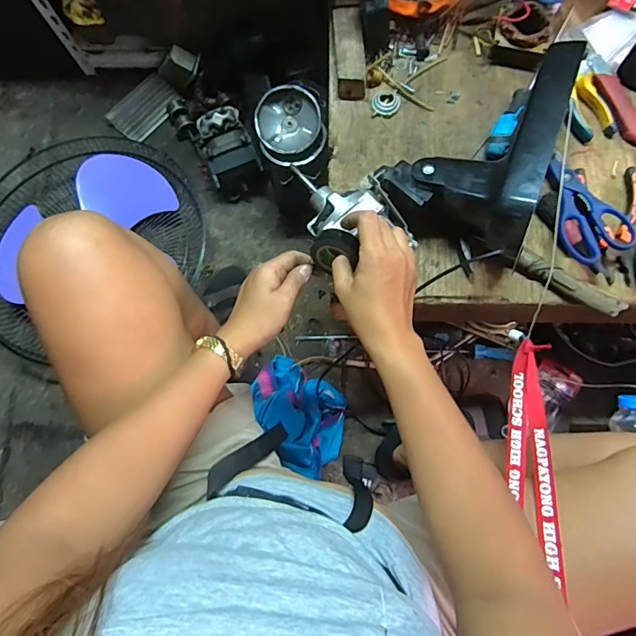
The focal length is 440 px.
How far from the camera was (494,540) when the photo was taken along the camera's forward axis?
34.1 centimetres

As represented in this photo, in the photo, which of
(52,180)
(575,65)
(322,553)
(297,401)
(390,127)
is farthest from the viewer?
(52,180)

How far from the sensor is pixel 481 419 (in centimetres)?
77.2

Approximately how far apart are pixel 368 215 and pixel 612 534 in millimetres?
384

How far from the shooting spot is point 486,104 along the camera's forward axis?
603 millimetres

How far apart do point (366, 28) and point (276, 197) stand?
1.384ft

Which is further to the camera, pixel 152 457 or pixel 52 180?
pixel 52 180

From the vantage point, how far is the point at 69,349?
0.42m

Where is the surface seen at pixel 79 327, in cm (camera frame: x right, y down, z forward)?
(-21.9, 0.7, 41.4)

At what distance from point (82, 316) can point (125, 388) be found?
83 mm

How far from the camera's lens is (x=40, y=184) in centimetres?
91.7

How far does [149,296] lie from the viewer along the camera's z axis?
44.8 centimetres

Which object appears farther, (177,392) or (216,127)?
(216,127)

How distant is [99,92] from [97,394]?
864 mm

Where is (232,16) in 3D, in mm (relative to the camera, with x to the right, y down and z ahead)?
(-161, -571, 799)

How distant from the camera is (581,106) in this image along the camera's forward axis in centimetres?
58.6

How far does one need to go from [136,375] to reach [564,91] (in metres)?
0.53

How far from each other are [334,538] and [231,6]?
881 mm

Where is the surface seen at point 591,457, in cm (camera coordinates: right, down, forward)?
(30.0, 15.0, 49.6)

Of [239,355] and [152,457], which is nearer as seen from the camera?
[152,457]

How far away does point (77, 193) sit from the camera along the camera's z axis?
87.7 cm

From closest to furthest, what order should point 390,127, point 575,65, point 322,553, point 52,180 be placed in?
1. point 322,553
2. point 575,65
3. point 390,127
4. point 52,180

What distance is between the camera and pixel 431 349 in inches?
32.54
